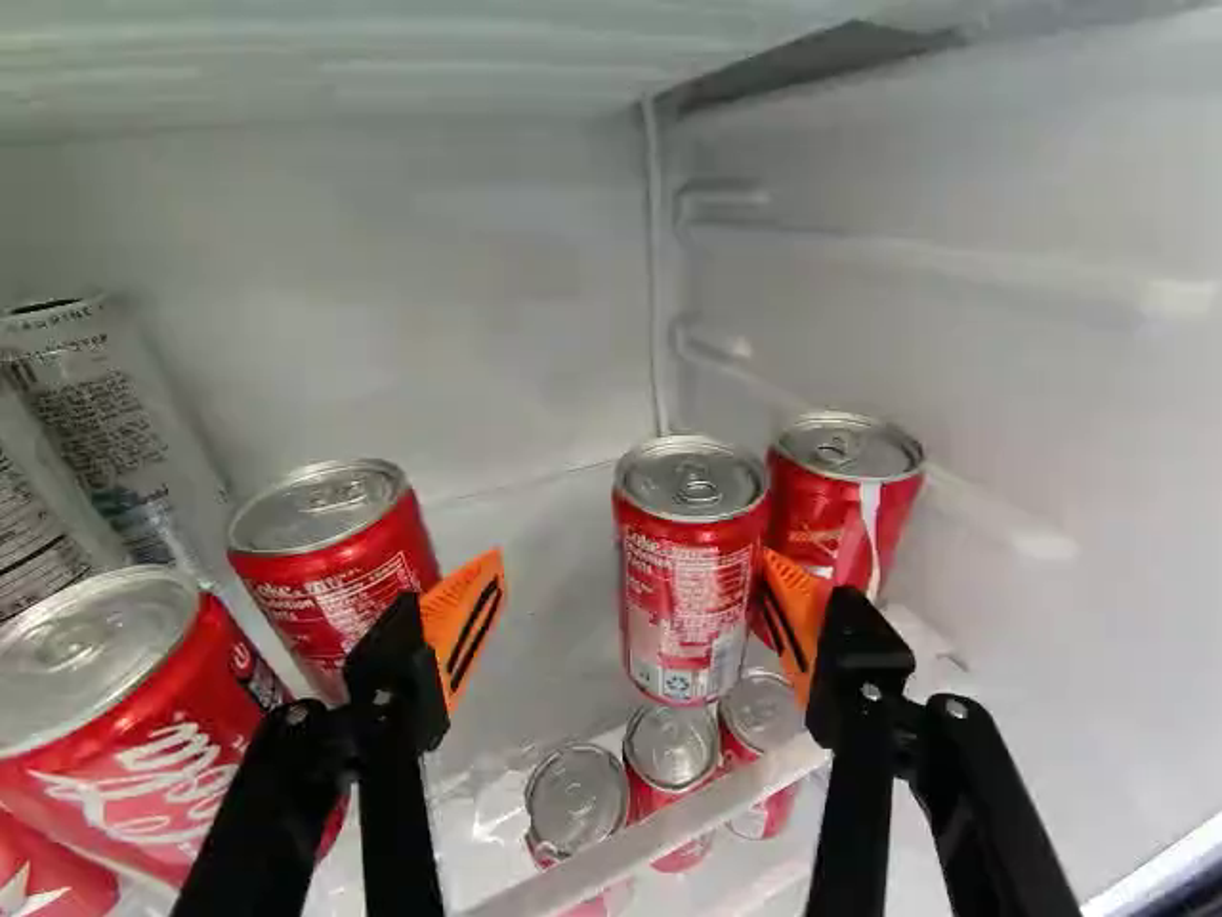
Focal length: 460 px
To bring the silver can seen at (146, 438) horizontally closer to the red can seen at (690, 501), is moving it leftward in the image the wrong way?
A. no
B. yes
B
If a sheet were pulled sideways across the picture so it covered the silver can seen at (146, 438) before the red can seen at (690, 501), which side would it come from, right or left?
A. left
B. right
A
